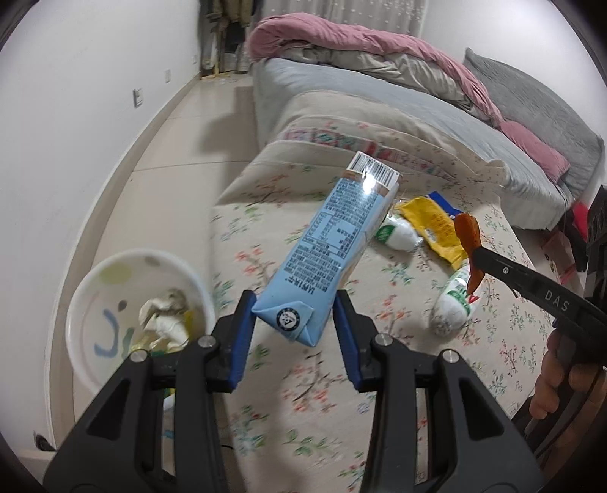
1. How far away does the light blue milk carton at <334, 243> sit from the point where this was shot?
That's 4.4 in.
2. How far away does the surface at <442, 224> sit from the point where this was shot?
That's 10.9 in.
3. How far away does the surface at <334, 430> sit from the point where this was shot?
That's 5.5 in.
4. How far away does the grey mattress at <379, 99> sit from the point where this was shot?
That's 11.8 in.
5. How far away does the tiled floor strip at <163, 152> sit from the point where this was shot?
That's 36.1 in.
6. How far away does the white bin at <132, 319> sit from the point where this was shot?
That's 11.4 in.
